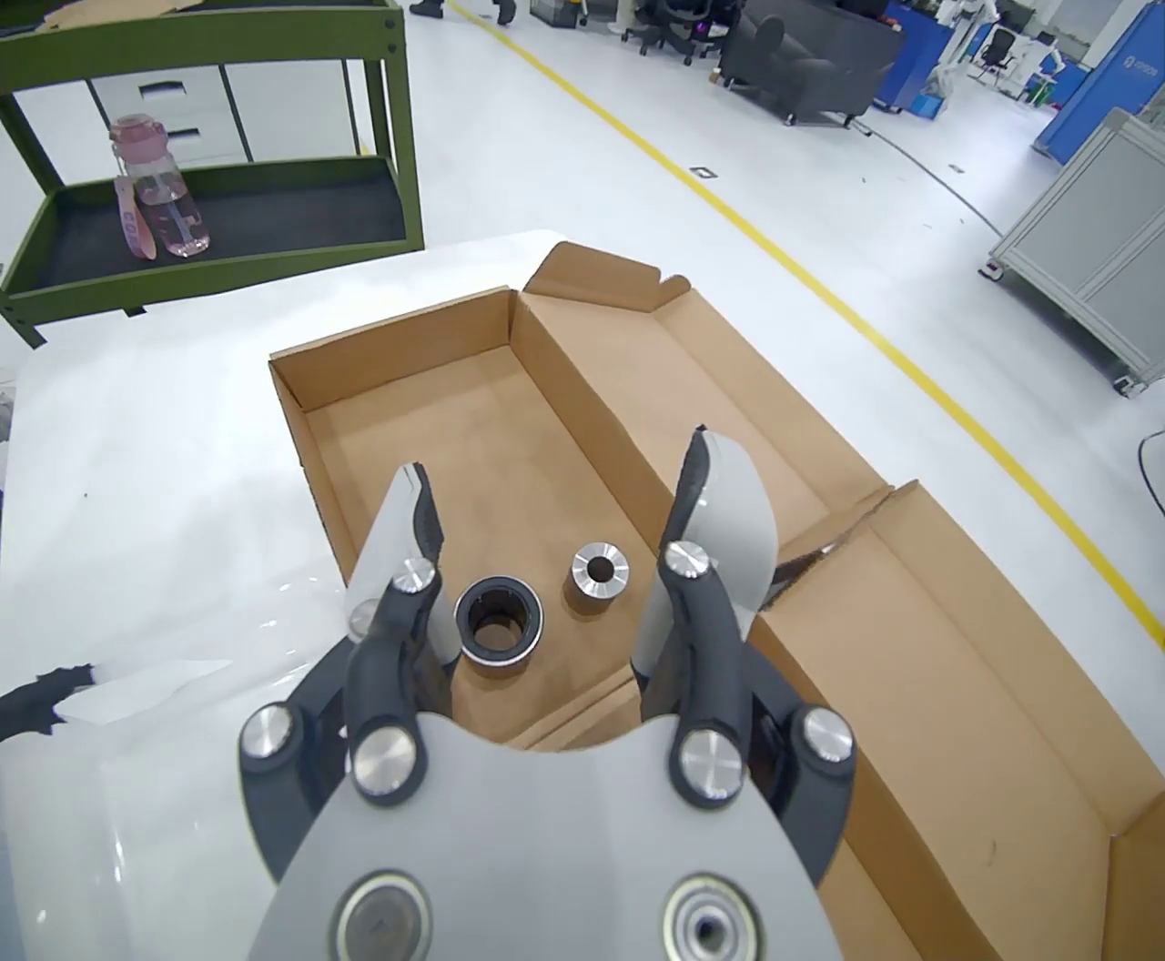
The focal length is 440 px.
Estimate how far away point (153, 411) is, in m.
0.37
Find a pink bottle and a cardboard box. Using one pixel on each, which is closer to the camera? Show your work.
Pink bottle: at (139, 138), depth ≈ 60.7 cm
Cardboard box: at (548, 409), depth ≈ 41.0 cm
Compare the depths: 41.0 < 60.7
Closer to the camera: cardboard box
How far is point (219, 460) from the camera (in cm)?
35.3
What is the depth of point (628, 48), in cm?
327.3
